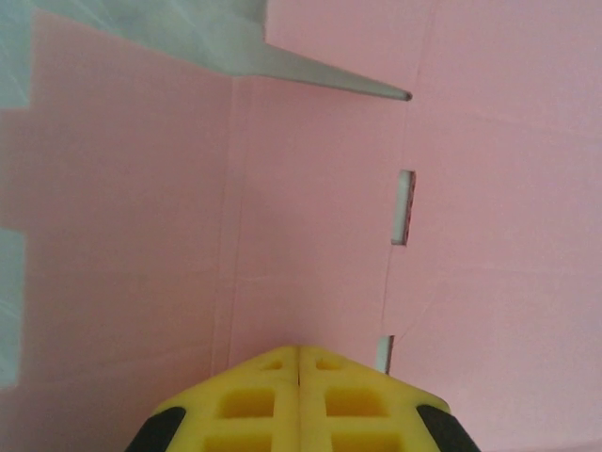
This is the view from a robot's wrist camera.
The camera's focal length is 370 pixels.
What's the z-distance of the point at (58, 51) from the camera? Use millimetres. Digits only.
76
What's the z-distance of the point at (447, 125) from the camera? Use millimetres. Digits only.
100
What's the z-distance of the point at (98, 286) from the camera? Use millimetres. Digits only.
82
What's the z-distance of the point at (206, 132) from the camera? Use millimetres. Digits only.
85
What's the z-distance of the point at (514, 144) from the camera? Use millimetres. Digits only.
106
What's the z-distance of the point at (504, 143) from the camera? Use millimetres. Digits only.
105
